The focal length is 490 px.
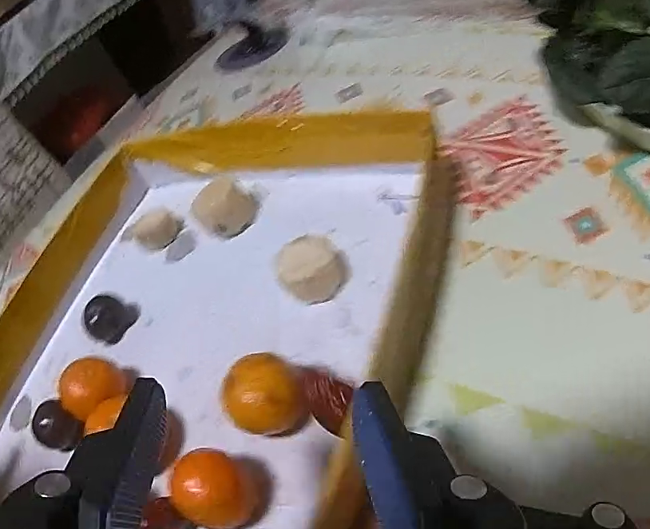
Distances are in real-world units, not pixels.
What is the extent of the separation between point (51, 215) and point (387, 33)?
1.109ft

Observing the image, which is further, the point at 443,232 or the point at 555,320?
the point at 443,232

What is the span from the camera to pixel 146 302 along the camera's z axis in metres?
0.267

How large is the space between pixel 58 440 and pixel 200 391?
8.0cm

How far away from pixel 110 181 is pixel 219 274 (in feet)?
0.405

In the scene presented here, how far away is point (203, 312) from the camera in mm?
248

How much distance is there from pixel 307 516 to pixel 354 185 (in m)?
0.174

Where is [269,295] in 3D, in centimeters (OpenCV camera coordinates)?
(-2.7, 1.5, 24.2)

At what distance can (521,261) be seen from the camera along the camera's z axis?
8.25 inches

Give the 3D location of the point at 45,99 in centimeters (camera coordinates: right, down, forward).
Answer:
(-89.7, -54.7, 134.7)

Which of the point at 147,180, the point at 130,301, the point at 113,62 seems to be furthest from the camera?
the point at 113,62

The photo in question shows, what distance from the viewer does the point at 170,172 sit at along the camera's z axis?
1.070 feet

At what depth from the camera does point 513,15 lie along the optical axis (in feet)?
1.116

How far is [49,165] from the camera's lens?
0.855 meters

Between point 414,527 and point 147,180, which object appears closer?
point 414,527

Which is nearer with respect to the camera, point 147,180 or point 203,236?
point 203,236

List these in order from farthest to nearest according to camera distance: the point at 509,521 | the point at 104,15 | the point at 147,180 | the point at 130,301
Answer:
the point at 104,15
the point at 147,180
the point at 130,301
the point at 509,521

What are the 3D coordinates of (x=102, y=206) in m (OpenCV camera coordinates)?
(-0.152, -0.040, 0.311)

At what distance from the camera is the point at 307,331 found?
0.220 meters

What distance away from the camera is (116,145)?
0.430m

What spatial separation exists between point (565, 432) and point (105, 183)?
1.014 ft

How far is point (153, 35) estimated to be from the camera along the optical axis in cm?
147.9

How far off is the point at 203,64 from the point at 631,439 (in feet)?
1.632
